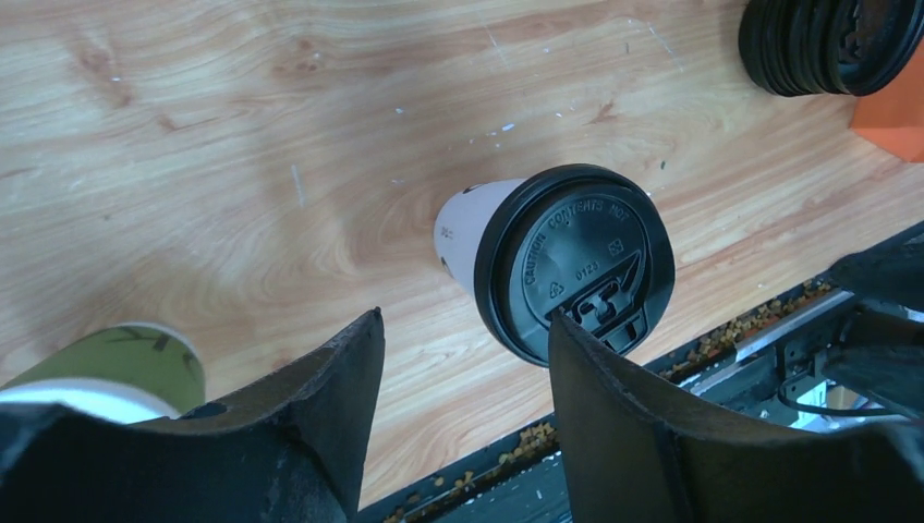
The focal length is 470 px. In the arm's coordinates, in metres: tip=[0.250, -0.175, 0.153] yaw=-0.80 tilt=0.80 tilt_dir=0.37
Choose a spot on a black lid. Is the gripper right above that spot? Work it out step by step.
Black lid: at (575, 255)
Going straight down, the gripper lands at: (374, 256)
Gap right in the picture ~ 0.058 m
Gap up in the picture ~ 0.015 m
Picture right, in the arm's axes = (cos(yaw), sin(yaw)) = (cos(-0.80), sin(-0.80)) = (0.697, -0.717)
Picture up, in the arm's axes = (-sin(yaw), cos(yaw)) = (0.717, 0.697)
Move = gap right * picture right + gap up * picture up = 0.058 * (0.697, -0.717) + 0.015 * (0.717, 0.697) = (0.051, -0.031) m
Target = tip + move = (0.250, -0.175) + (0.051, -0.031) = (0.301, -0.206) m
Distance to move = sqrt(0.051**2 + (-0.031)**2) = 0.060 m
Lined up (within 0.02 m)? 0.060 >= 0.02, so no
